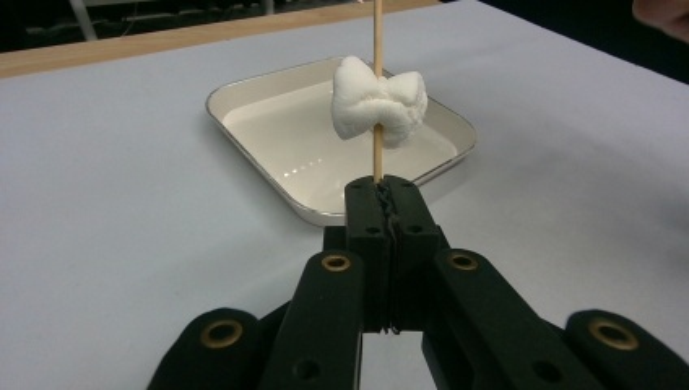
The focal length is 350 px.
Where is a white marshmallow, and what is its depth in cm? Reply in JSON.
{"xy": [374, 101], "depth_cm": 12.5}
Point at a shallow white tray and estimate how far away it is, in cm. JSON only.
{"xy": [268, 109], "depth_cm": 27.1}
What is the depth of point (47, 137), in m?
0.228
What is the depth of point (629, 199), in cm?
24.5
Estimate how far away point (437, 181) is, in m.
0.237
